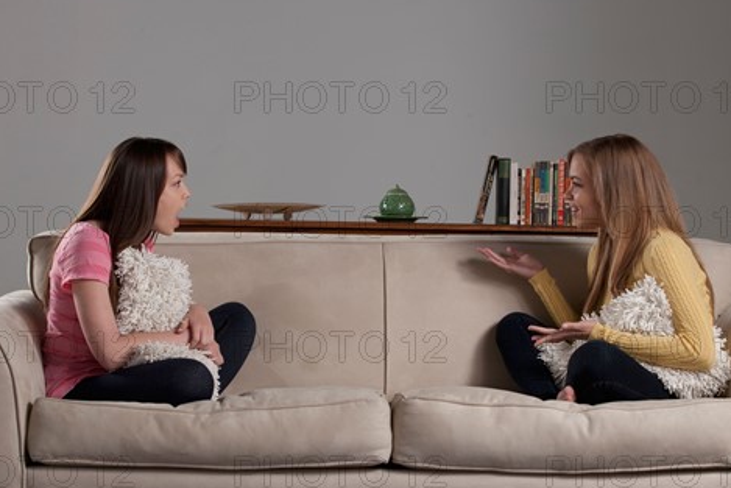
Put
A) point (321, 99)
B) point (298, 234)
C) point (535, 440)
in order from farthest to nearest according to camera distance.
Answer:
1. point (321, 99)
2. point (298, 234)
3. point (535, 440)

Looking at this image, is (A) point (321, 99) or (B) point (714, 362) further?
(A) point (321, 99)

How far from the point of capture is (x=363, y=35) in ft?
17.1

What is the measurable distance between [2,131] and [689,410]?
11.4 feet

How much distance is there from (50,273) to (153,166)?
338mm

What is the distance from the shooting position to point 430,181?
522 cm

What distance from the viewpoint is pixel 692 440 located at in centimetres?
267

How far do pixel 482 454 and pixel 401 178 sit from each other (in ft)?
8.70

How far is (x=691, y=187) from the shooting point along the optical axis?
5.18 metres

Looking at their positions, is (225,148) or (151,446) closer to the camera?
(151,446)

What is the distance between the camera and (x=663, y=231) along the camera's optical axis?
9.80 ft

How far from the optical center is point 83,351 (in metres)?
2.89

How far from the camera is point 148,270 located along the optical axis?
296cm

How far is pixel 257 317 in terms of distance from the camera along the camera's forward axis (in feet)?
10.6

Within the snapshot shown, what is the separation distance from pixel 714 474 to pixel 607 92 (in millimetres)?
2731

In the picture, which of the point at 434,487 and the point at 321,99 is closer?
the point at 434,487

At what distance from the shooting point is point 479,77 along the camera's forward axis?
205 inches

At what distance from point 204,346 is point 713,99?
2953 millimetres

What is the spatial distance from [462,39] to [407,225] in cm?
162

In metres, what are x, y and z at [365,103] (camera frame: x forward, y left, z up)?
(5.21, 0.00, 0.57)

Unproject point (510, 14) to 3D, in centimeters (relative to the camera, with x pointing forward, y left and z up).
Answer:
(520, -59, 93)

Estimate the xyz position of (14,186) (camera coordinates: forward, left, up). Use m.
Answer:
(5.29, 1.44, 0.24)

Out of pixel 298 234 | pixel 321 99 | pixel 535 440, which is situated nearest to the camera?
pixel 535 440
